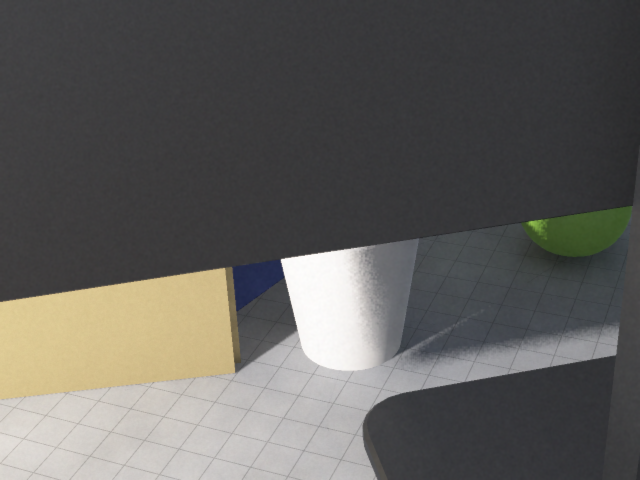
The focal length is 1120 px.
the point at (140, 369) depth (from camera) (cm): 55
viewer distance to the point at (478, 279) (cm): 62
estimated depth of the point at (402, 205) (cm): 37
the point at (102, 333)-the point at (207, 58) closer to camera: point at (207, 58)
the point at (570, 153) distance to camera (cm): 38
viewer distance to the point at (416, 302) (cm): 61
